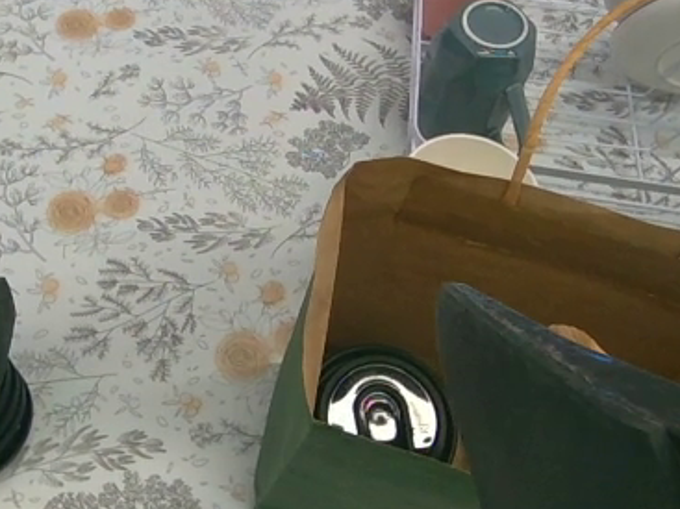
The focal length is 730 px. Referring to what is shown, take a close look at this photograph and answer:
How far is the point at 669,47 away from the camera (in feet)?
1.953

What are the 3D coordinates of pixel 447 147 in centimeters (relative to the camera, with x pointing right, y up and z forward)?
(6.6, 6.8, 47.1)

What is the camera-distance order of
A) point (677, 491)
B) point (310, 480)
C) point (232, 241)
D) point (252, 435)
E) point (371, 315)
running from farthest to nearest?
point (232, 241) > point (252, 435) > point (371, 315) > point (310, 480) > point (677, 491)

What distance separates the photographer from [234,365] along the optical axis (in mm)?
533

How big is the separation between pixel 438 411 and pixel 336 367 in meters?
0.061

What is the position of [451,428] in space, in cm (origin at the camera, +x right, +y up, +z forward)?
(5.9, -9.5, 41.9)

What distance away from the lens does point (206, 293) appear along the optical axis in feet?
1.816

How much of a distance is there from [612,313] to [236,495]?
27.0cm

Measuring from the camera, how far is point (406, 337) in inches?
17.00

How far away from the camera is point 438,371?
0.448 metres

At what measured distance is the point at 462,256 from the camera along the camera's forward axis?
0.354 meters

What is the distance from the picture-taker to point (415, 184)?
0.316 m

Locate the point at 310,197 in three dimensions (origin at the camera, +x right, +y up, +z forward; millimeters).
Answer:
(-26, 48, 604)

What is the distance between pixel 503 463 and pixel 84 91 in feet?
1.906

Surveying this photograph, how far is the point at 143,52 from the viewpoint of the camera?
64.4 centimetres

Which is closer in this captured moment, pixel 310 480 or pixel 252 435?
pixel 310 480

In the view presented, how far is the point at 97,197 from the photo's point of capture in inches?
22.53

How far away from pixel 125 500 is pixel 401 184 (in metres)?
0.306

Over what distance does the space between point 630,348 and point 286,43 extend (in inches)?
16.51

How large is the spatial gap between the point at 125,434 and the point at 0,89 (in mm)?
327

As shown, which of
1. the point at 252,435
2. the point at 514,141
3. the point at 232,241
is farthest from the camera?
the point at 514,141

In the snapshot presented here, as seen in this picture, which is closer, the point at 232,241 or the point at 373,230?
the point at 373,230

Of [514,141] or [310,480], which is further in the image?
[514,141]
